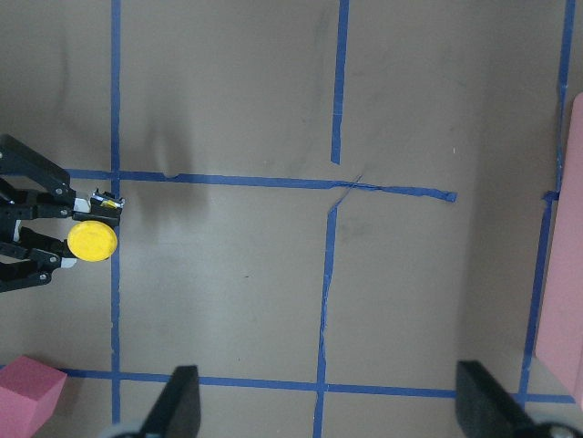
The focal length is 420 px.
How far the fingers are from the pink cube seen at <31, 385>? Use cm.
44.5 centimetres.
